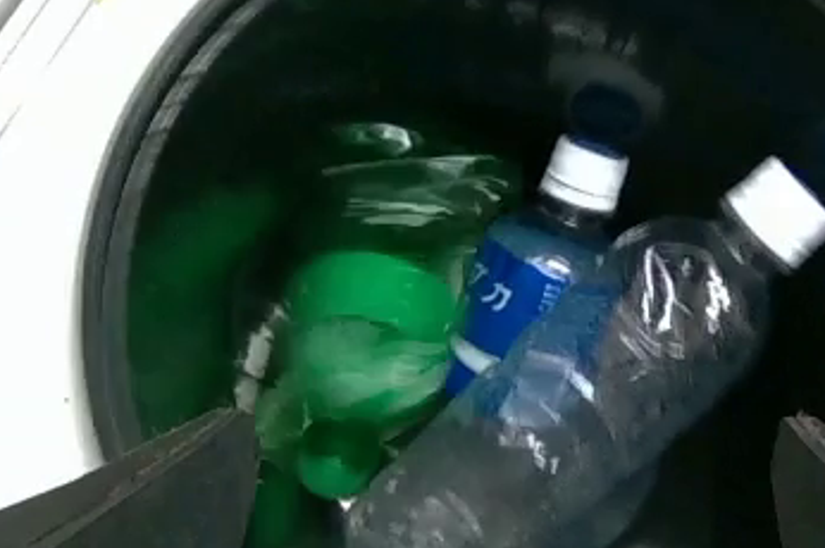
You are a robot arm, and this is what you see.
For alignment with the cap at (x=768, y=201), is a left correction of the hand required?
no
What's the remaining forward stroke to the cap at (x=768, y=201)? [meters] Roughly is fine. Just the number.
0.15
